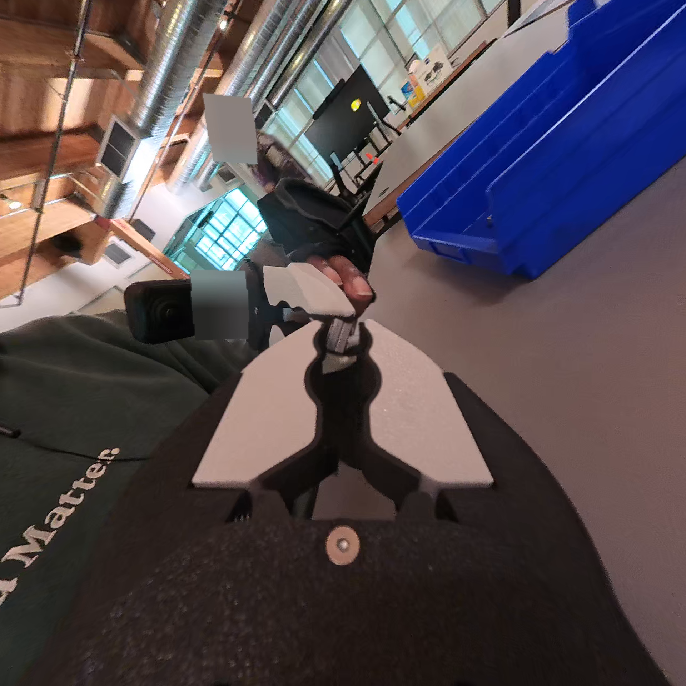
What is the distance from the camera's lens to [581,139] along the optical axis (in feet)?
0.674

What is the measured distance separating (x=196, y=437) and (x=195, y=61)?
4409 millimetres

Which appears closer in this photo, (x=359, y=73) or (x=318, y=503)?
(x=318, y=503)

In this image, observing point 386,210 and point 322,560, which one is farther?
point 386,210

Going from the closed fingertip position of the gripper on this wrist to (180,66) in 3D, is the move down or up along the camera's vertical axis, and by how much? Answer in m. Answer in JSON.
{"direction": "up", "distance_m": 2.805}

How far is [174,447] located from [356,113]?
5.706m

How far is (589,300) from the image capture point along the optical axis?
21.0cm

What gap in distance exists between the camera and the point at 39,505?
21.1cm

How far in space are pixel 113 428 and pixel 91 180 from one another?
5.210 m

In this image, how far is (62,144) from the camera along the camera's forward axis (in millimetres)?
3254

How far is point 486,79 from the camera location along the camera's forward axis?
0.844m

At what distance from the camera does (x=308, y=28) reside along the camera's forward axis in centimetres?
457.9

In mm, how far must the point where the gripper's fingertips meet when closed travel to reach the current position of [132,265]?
6039

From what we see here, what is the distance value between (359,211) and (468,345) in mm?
1019

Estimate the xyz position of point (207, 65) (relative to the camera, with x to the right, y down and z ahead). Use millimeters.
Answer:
(-1747, -3580, 3709)

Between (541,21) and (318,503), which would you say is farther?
(541,21)

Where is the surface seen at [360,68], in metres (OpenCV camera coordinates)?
(0.259, -4.026, 4.215)

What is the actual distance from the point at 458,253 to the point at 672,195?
0.155m

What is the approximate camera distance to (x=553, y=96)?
37.0 centimetres

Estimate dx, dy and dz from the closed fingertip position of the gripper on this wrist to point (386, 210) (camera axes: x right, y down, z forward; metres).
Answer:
(0.104, -0.310, 0.547)

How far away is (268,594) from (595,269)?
0.291m

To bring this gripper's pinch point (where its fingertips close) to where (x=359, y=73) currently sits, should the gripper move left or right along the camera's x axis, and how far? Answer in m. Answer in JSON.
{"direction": "right", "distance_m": 0.239}

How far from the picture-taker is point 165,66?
2827mm

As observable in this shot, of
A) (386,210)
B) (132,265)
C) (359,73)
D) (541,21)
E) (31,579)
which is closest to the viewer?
(31,579)

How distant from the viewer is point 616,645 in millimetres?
42

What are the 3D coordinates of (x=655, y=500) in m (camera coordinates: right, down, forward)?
(0.136, 0.069, 0.125)

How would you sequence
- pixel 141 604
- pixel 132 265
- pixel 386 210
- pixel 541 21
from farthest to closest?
pixel 132 265, pixel 541 21, pixel 386 210, pixel 141 604
